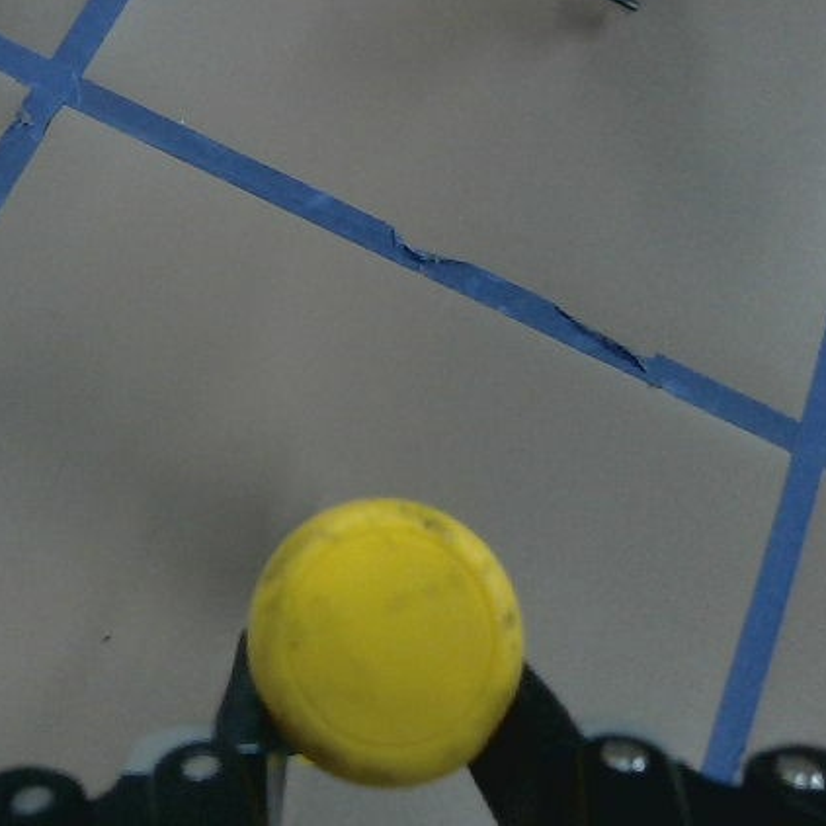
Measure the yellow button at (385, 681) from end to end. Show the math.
Actual span ≈ 4.0 cm
Edge pixels: (385, 498), (385, 784)
Apparent span = 784 − 498 = 286 px
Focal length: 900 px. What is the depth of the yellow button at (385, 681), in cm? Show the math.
Distance from the camera = focal length × actual span / apparent span = 900 × 4.0 / 286 = 12.6 cm
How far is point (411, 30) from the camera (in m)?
0.28
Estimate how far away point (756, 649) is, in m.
0.24
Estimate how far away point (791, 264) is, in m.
0.27
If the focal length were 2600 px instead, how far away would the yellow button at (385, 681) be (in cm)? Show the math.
Distance from the camera = focal length × actual span / apparent span = 2600 × 4.0 / 286 = 36.4 cm
